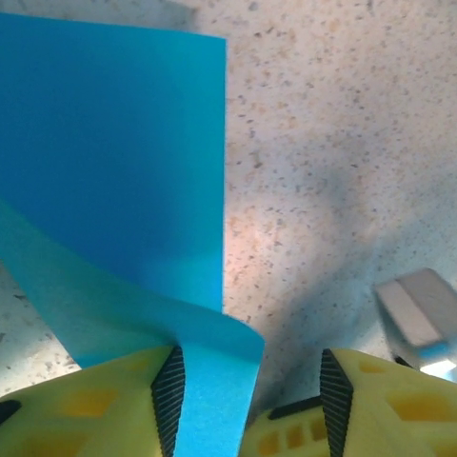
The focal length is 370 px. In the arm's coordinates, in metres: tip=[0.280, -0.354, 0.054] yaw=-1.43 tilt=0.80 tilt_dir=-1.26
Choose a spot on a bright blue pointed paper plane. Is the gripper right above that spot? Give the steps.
Bright blue pointed paper plane: at (83, 129)
Where the gripper would land: (220, 342)
Offset right in the picture ≈ -0.020 m
Offset up in the picture ≈ 0.056 m
Picture right, in the arm's axes = (cos(yaw), sin(yaw)) = (cos(-1.43), sin(-1.43)) = (0.140, -0.990)
Picture up, in the arm's axes = (-sin(yaw), cos(yaw)) = (0.990, 0.140)
Move = offset right × picture right + offset up × picture up = -0.020 × (0.140, -0.990) + 0.056 × (0.990, 0.140) = (0.053, 0.028) m
Goal = tip + move = (0.280, -0.354) + (0.053, 0.028) = (0.333, -0.326) m
Distance to move = √(0.053² + 0.028²) = 0.060 m
Lined up (within 0.02 m)? 0.060 ≥ 0.02, so no
